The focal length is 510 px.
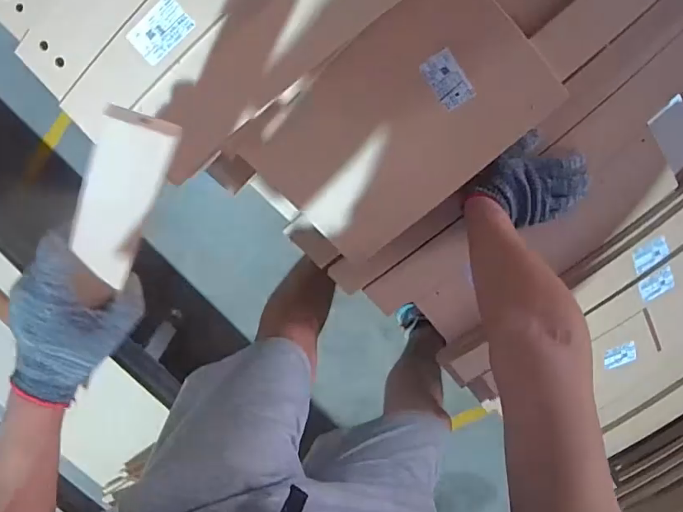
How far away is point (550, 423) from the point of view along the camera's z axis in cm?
31.0

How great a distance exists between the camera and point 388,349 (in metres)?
1.377

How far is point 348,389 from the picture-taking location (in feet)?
4.728

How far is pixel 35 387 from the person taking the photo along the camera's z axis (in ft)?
1.138

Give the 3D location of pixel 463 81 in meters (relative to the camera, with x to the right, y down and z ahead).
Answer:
(0.141, -0.186, 0.521)

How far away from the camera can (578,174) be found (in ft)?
1.997

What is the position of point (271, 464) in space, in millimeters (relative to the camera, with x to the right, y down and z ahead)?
(-78, 257, 587)

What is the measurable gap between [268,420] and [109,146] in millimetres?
435

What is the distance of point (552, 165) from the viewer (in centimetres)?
59.6

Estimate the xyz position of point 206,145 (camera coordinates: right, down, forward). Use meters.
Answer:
(-0.129, -0.111, 0.480)

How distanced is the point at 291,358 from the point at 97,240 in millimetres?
457

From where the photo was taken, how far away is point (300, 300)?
3.125ft

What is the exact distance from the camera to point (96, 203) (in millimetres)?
320

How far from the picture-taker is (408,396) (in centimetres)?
97.3
